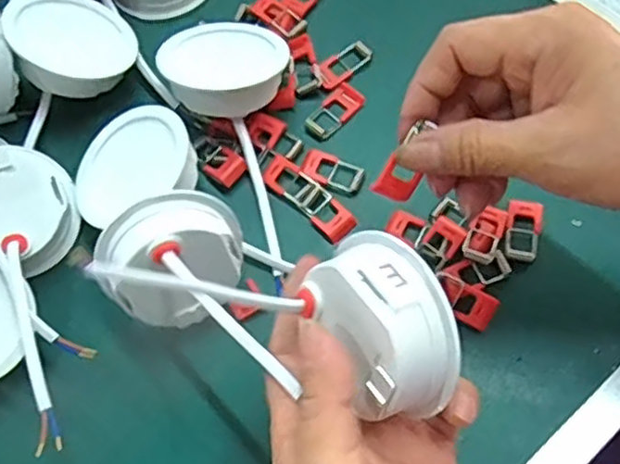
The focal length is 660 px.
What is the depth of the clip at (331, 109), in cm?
38.6
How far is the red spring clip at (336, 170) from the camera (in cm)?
37.4
